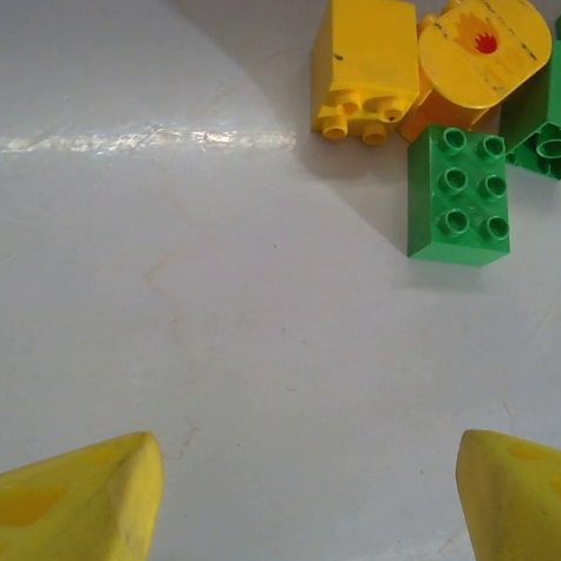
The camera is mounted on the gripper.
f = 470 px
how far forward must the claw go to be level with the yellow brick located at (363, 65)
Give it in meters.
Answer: I'd say 0.103 m.
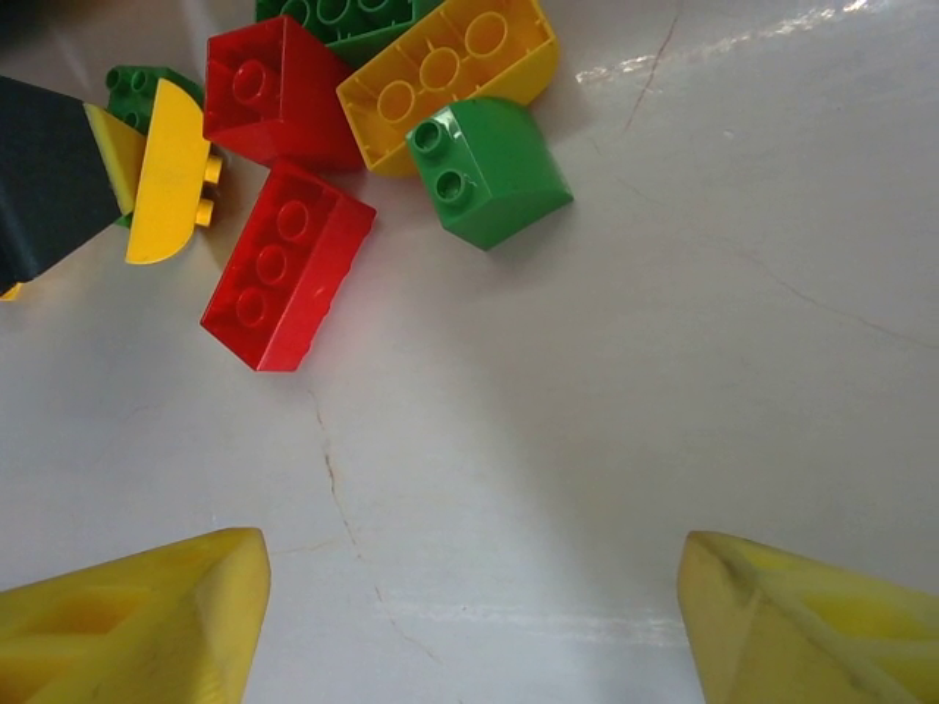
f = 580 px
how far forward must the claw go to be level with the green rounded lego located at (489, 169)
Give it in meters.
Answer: I'd say 0.087 m.
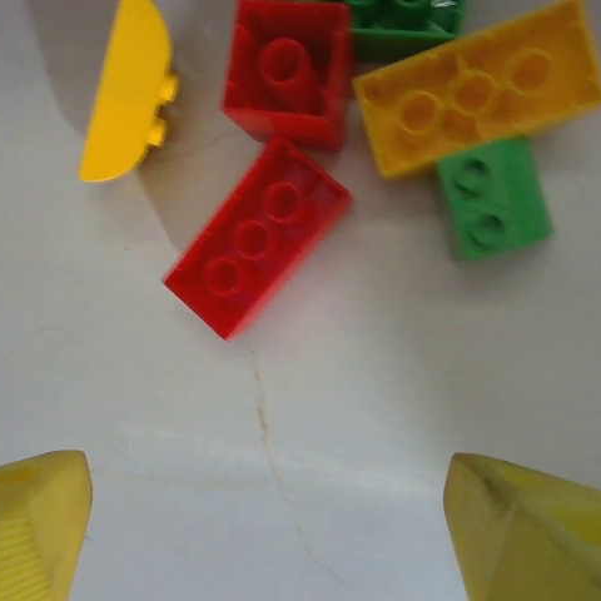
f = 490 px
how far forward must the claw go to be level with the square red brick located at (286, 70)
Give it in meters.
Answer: I'd say 0.090 m.
